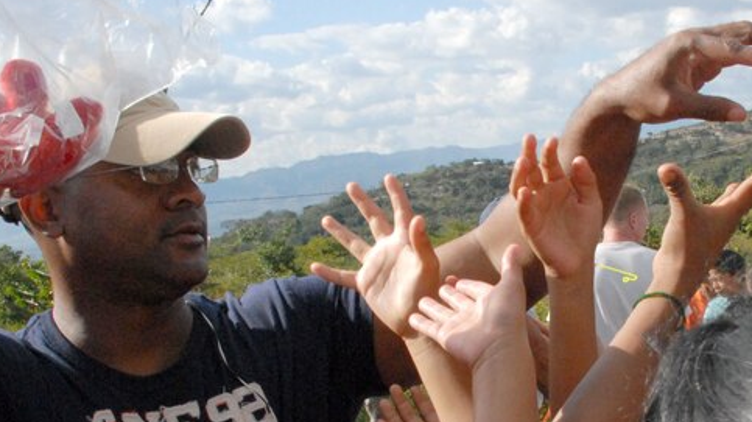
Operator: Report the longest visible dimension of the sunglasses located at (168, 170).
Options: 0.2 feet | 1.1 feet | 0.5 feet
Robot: 0.5 feet
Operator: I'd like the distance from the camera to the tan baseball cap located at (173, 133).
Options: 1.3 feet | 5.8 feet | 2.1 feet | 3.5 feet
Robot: 5.8 feet
